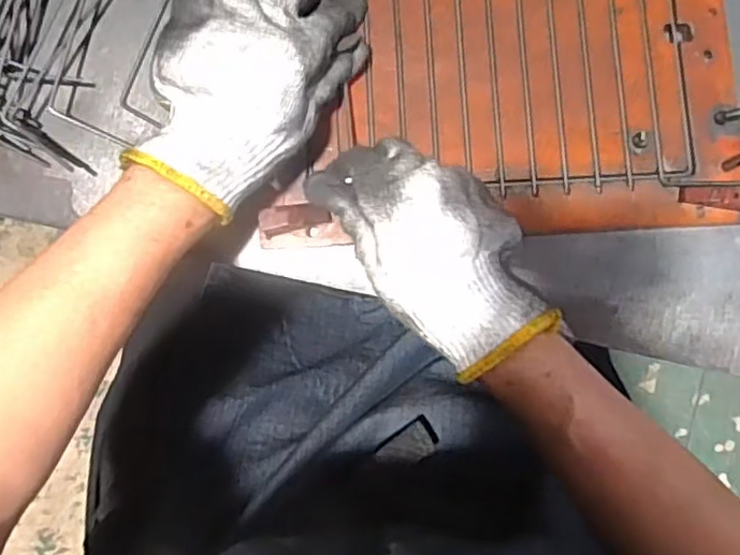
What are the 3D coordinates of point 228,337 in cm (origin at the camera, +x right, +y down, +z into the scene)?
(-11.9, 4.8, 58.2)

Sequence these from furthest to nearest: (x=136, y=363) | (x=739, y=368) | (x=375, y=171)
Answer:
1. (x=136, y=363)
2. (x=739, y=368)
3. (x=375, y=171)

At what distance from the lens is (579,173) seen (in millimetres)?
418

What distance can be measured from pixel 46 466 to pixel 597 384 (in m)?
0.261

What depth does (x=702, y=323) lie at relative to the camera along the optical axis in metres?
0.421

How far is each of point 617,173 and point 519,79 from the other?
0.086 m

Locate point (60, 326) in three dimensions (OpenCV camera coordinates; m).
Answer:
(-0.135, 0.020, 0.305)

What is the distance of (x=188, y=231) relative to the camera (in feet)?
1.132

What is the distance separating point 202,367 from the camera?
1.820 feet

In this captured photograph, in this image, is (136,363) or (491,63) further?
(136,363)

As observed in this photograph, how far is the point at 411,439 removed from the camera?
0.484m

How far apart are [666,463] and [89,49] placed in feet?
1.401

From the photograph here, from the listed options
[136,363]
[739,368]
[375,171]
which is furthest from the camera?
[136,363]

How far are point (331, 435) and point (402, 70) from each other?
10.34 inches

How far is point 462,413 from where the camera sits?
50.9 cm

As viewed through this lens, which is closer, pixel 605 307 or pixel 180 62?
pixel 180 62

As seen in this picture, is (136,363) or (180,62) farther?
(136,363)

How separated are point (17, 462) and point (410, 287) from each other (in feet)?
0.618

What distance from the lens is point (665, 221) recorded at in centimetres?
41.5

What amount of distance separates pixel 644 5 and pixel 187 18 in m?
0.289

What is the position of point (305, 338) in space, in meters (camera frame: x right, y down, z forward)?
(-0.061, 0.055, 0.654)

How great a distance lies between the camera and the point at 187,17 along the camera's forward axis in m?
0.359

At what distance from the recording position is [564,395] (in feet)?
1.082
